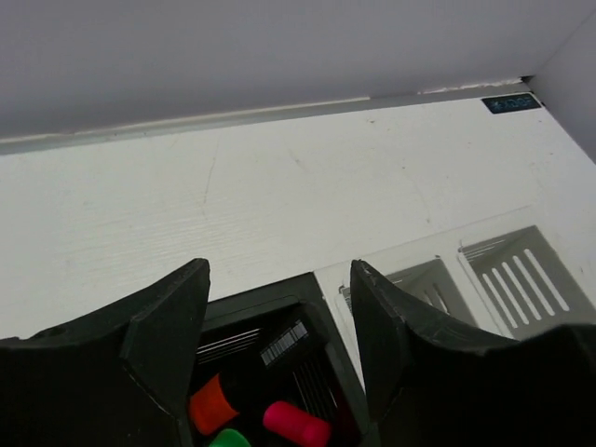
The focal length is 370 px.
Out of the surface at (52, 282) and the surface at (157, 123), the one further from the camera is the surface at (157, 123).
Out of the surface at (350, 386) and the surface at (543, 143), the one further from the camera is the surface at (543, 143).
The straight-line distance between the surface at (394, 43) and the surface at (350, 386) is forty-three centimetres.
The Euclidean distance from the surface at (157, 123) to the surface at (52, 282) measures twenty-one centimetres.
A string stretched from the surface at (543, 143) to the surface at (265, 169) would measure forty-two centimetres.
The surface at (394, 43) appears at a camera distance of forty-six centimetres.
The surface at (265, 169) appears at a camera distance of forty-two centimetres.
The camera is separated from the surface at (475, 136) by fifty-one centimetres.
